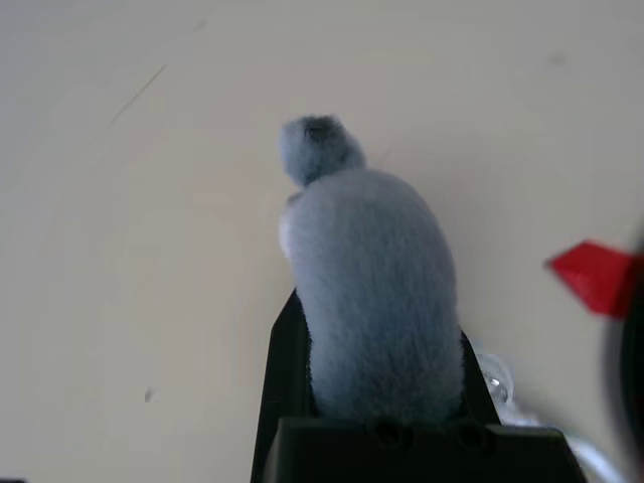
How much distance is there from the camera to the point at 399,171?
213 mm

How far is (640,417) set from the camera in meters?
0.15

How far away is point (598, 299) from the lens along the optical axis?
0.558 ft

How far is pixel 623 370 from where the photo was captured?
160mm

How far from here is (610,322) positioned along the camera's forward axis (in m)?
0.17

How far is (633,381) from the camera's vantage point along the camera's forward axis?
6.16 inches

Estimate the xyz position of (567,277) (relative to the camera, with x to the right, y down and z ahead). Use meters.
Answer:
(0.110, 0.015, 0.176)

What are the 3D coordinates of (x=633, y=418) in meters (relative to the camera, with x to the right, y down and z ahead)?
(0.123, 0.069, 0.155)

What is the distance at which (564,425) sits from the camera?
162 millimetres

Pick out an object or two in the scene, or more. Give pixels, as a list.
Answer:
- small grey furry charm (372,292)

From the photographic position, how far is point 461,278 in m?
0.19
